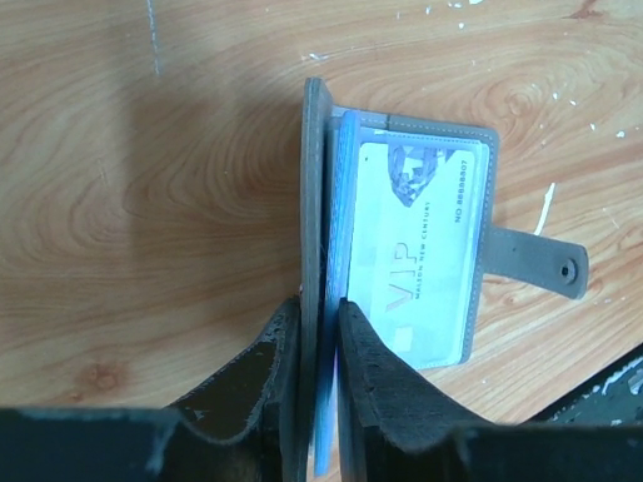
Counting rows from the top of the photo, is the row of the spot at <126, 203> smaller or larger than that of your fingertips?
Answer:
The row number is smaller for the spot at <126, 203>.
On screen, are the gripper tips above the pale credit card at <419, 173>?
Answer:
No.
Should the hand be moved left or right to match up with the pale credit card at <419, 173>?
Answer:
Right, no doubt.
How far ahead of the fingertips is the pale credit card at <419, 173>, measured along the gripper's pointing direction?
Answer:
Close to 0.068 m.
